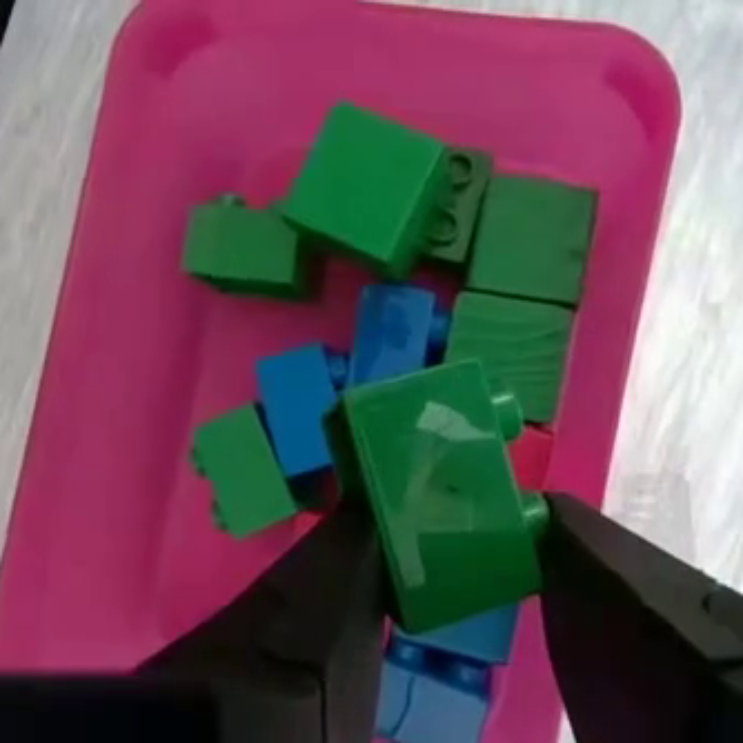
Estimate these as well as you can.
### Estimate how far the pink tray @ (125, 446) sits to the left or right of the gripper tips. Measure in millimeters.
left: 87 millimeters

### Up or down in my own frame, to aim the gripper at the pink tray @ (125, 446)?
down

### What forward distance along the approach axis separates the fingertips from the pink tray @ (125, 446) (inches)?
3.8 inches

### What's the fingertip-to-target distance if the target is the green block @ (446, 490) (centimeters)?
2.0 centimeters

